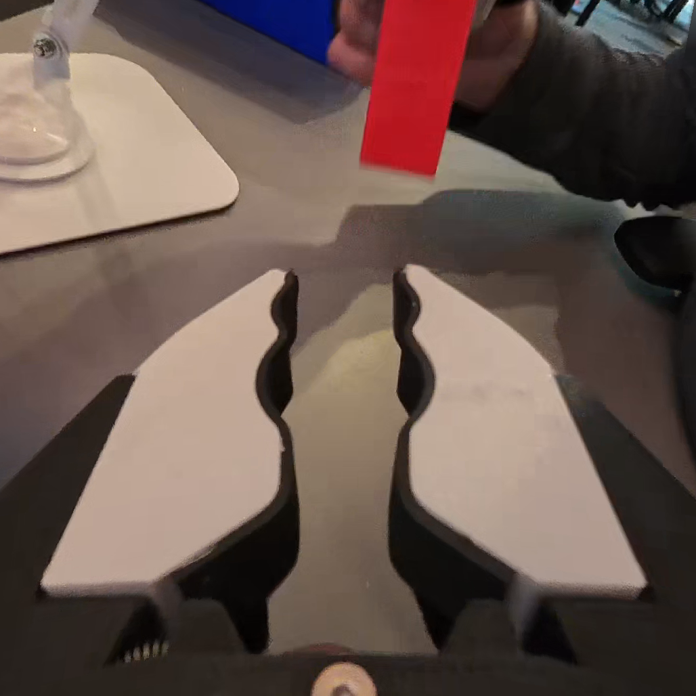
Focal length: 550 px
the spot at (167,99) depth estimate - 38.1 centimeters.
line length the spot at (31,278) to the spot at (593,163) - 40.0 centimeters.
the spot at (564,226) distance from viewpoint - 49.3 centimeters.
the spot at (124,548) to the spot at (564,226) dist - 50.1 centimeters.
the spot at (593,163) depth (from camera) - 42.5 centimeters.
lens-to-spot at (413,111) distance - 20.3 centimeters.
est. distance the spot at (227,442) to the spot at (167,99) - 37.4 centimeters.
the spot at (31,278) z distance from camera - 26.0 centimeters.
